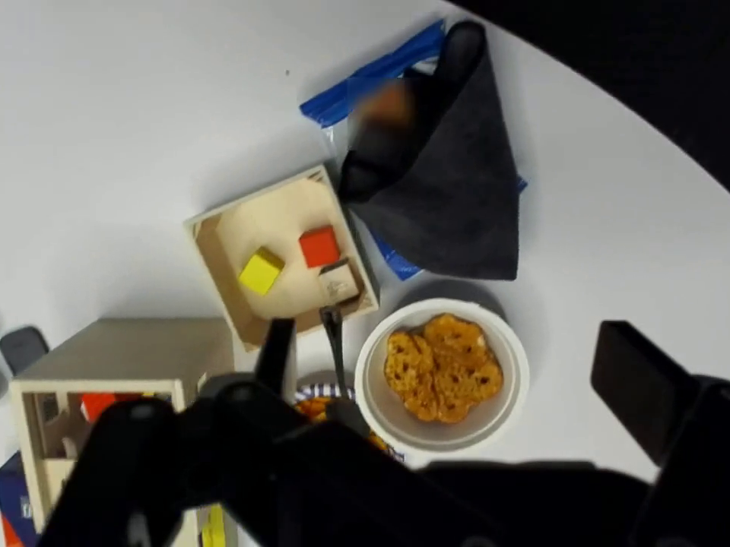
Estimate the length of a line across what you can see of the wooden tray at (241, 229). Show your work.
True size ≈ 14.0 cm
Edge pixels: (254, 192), (312, 328)
Apparent size = sqrt((312 - 254)^2 + (328 - 192)^2) = 148 px
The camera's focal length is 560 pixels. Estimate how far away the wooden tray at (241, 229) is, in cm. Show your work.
Depth = focal length * true size / apparent size = 560 * 14.0 / 148 = 53.0 cm
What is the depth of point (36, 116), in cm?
52.5
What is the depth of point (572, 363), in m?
0.546
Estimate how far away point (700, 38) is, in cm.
111.4
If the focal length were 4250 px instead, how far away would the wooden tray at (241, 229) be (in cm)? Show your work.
Depth = focal length * true size / apparent size = 4250 * 14.0 / 148 = 402.0 cm
